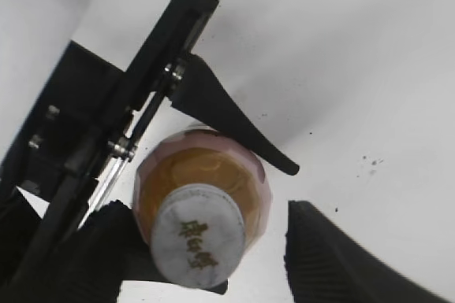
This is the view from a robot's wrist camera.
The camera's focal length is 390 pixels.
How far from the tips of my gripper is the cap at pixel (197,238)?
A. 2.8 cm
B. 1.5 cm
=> B. 1.5 cm
